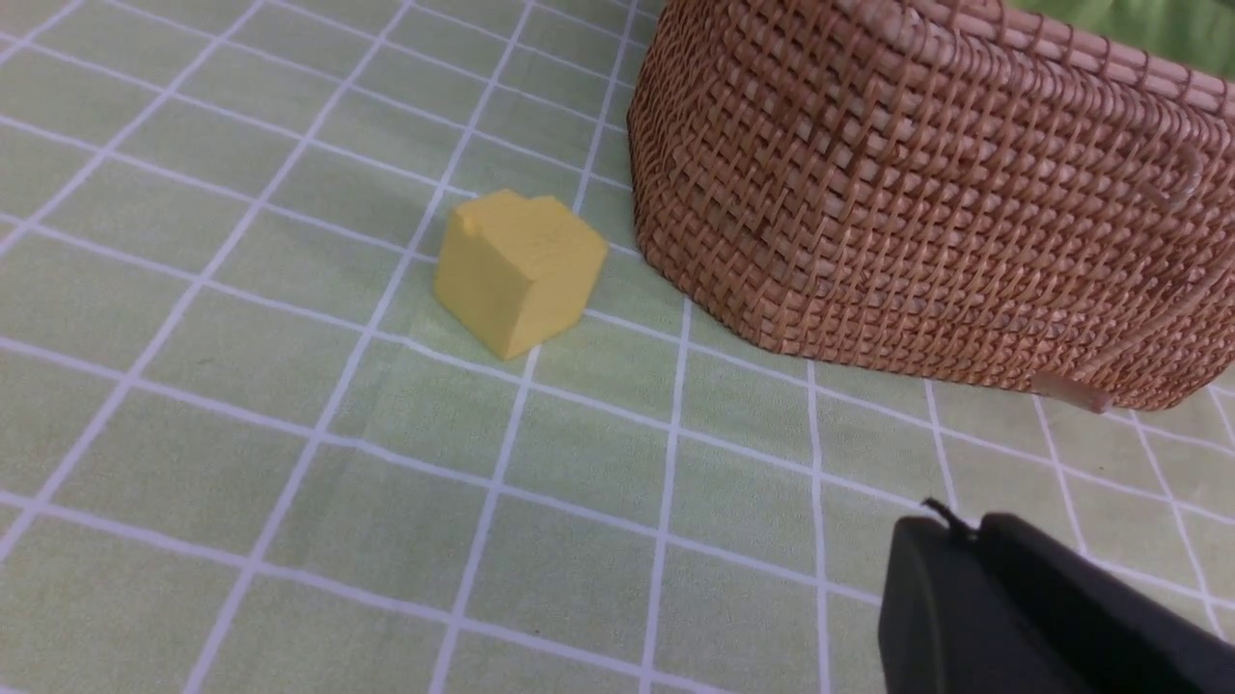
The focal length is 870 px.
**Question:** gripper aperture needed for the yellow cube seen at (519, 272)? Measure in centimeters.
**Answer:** 5.4 centimeters

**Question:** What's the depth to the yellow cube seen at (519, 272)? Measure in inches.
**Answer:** 9.6 inches

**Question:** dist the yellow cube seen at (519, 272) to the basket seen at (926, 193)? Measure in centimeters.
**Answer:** 12.4 centimeters

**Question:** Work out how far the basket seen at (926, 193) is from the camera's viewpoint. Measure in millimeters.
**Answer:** 262 millimeters

